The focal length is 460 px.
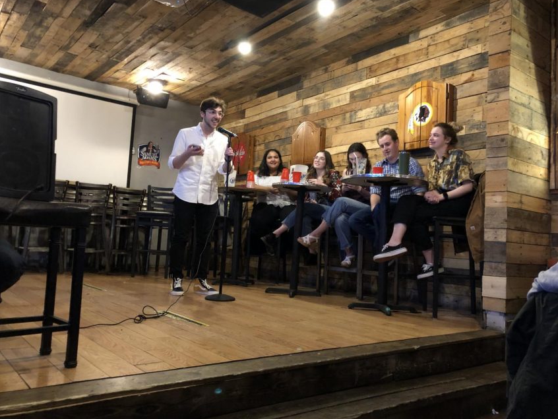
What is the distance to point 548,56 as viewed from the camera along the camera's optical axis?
326 centimetres

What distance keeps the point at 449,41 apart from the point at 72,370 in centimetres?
378

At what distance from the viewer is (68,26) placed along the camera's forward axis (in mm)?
4598

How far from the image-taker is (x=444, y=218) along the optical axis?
313cm

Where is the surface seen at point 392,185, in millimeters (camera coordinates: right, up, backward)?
(771, 162, -3120)

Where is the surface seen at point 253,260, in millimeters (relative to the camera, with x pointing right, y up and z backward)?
(-322, -645, -5842)

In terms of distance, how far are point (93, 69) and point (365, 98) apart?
3557 millimetres

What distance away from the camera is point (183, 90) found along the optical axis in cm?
644

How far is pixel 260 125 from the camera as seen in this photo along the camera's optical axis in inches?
238

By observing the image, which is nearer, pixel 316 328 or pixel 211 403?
pixel 211 403

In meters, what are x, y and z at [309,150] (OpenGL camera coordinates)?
(0.34, 0.64, -5.03)

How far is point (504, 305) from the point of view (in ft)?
9.01

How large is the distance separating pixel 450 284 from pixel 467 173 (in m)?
1.02

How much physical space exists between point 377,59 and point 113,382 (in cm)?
404

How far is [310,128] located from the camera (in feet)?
16.6

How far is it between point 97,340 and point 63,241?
3.78 m

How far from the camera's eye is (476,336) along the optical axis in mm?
2511

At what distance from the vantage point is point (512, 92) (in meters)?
2.90

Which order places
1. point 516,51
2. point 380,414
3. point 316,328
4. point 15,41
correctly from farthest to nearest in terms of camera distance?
point 15,41 > point 516,51 > point 316,328 > point 380,414

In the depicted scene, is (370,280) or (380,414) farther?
(370,280)

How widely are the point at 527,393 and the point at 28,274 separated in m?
4.89

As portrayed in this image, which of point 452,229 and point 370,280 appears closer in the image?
point 452,229

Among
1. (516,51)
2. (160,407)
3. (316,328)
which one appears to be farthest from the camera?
(516,51)
